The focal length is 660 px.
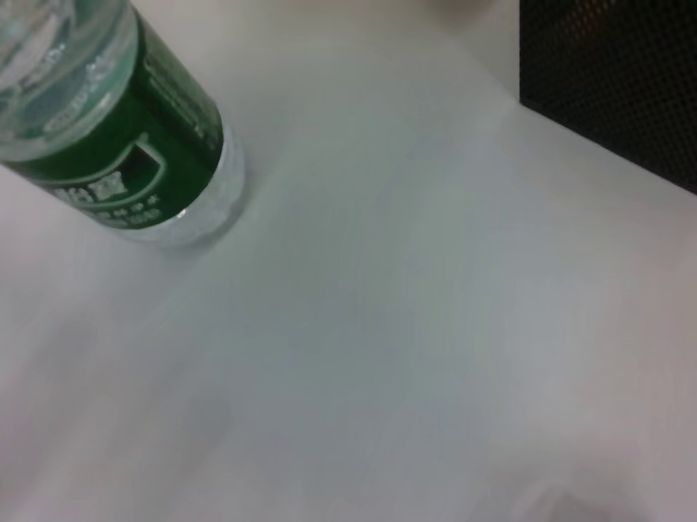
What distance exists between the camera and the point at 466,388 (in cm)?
20.9

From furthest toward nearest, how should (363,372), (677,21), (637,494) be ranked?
(363,372) > (637,494) > (677,21)

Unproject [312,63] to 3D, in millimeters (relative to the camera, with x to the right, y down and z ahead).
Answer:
(-18, -80, 265)

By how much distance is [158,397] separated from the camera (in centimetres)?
23.5

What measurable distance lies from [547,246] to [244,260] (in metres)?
0.11

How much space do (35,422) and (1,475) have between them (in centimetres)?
2.2

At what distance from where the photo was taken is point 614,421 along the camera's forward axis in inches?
7.73

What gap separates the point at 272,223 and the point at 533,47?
4.26 inches

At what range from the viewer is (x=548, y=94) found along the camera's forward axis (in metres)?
0.22

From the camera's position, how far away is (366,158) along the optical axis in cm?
24.5

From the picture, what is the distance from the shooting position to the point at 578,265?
0.21 m

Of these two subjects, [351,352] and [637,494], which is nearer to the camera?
[637,494]

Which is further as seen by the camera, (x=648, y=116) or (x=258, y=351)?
(x=258, y=351)

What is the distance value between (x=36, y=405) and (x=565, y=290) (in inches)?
7.59

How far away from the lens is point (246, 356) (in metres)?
0.23

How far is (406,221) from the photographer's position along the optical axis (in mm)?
233

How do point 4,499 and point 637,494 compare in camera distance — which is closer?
point 637,494

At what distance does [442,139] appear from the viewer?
0.786ft

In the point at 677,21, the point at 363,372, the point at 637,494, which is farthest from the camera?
the point at 363,372

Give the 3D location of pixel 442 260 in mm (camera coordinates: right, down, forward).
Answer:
(30, -1, 225)

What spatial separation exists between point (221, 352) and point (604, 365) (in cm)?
12.7

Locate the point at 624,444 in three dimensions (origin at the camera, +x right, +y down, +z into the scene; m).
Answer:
(0.078, 0.053, 0.194)

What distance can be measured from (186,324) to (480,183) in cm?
11.7
